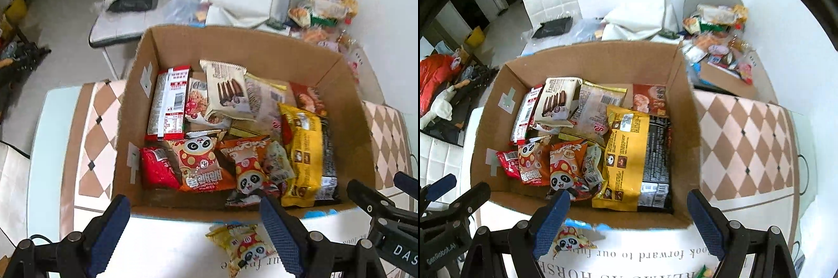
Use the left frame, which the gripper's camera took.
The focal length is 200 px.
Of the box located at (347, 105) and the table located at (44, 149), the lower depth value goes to the box.
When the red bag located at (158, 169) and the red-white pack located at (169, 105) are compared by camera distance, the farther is the red-white pack.
